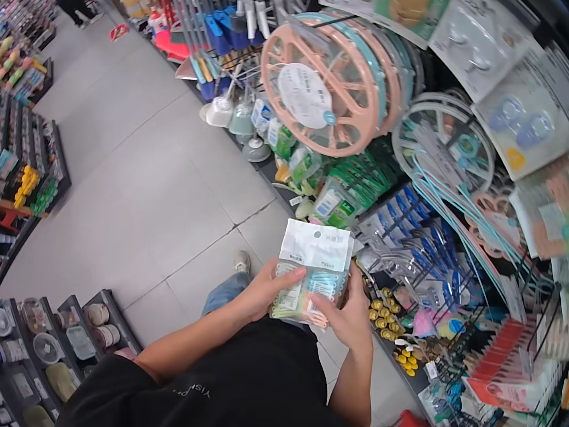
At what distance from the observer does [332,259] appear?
353 mm

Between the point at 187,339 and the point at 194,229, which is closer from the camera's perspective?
the point at 187,339

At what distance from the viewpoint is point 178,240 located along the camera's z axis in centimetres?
161.6

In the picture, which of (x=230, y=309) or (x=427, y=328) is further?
(x=427, y=328)

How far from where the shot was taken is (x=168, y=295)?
1442mm

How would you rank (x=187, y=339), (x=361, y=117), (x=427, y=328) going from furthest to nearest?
1. (x=427, y=328)
2. (x=361, y=117)
3. (x=187, y=339)

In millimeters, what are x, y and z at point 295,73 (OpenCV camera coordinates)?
(33, -316, 490)

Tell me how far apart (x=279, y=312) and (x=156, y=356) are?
22.9 cm

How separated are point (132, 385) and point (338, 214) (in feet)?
2.538

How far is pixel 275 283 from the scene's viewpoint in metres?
0.353

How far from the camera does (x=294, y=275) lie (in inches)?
14.07

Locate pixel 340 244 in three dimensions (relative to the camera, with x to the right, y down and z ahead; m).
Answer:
(0.086, 0.046, 0.365)

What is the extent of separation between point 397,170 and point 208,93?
1070 mm

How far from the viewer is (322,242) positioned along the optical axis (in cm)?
36.8

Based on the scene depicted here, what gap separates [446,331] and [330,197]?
2.436 ft

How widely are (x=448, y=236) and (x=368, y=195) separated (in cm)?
34.0

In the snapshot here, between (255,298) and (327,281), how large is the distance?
11.4 centimetres

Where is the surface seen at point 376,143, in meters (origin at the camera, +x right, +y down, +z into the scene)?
(0.347, -0.260, 0.845)

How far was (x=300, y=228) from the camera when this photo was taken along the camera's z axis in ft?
1.245

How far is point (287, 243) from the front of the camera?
37.2cm

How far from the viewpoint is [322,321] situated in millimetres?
369

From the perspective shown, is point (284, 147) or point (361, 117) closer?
point (361, 117)

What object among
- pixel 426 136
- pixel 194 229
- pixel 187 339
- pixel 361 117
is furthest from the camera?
pixel 194 229
